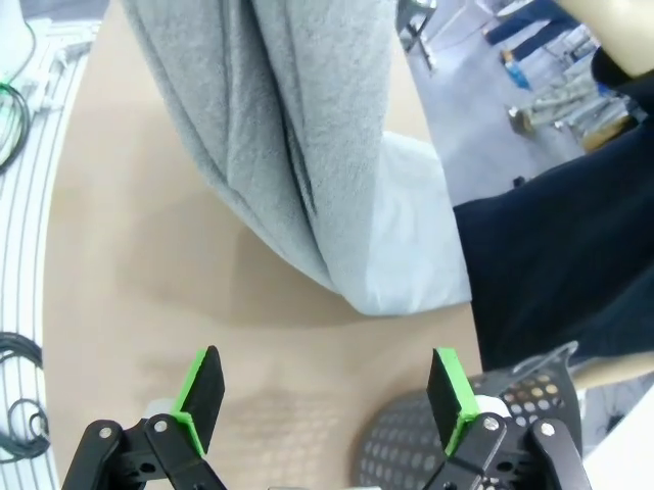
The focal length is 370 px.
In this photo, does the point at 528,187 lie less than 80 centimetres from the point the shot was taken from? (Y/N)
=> Y.
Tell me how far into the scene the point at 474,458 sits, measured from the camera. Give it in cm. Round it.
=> Approximately 8 centimetres.
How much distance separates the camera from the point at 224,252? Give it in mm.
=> Approximately 425 millimetres.
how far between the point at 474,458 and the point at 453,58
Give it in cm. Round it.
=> Approximately 272 centimetres.
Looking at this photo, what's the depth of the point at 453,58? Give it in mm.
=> Approximately 2235 millimetres.
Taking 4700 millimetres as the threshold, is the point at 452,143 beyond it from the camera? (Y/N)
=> N.
